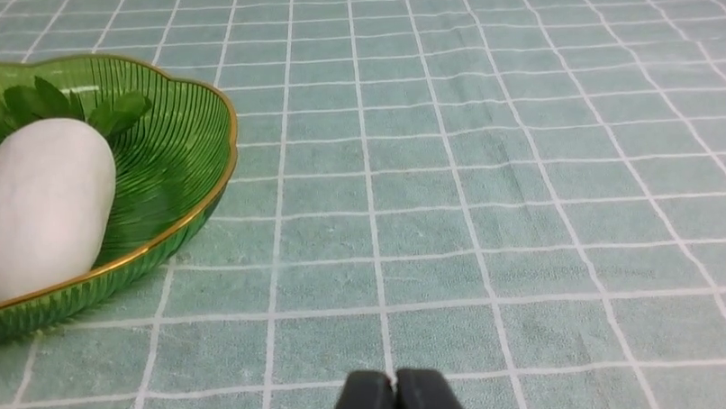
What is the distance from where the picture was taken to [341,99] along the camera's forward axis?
525 mm

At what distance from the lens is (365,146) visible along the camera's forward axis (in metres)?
0.473

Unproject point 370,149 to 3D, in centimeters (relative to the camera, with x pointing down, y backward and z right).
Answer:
(-3.2, -47.1, 0.4)

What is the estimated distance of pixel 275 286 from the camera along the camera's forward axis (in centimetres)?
36.7

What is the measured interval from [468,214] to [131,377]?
0.592ft

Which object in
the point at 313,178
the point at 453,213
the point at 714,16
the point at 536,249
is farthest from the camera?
the point at 714,16

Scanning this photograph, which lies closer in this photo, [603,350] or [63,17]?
[603,350]

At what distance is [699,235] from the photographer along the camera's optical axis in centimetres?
38.8

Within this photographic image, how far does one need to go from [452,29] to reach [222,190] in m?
0.306

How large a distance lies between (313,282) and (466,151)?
0.140m

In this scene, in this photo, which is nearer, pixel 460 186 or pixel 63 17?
pixel 460 186

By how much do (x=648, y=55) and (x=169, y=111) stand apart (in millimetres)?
326

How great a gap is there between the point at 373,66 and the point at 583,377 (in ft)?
1.022

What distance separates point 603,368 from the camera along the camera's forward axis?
1.040 feet

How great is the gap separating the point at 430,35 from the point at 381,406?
53.1 cm

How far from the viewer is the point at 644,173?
1.433 ft

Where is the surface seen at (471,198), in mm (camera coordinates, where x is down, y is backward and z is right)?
(-3, -422, 56)

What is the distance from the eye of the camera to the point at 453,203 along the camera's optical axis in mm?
419

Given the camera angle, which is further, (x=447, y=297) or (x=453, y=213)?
(x=453, y=213)

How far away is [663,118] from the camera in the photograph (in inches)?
19.20

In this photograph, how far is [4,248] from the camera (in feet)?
1.084

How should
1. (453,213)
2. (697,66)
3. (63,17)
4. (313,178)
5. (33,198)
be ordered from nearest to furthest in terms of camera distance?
(33,198), (453,213), (313,178), (697,66), (63,17)

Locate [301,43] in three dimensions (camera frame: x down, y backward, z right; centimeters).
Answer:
(-11.9, -60.7, -4.6)
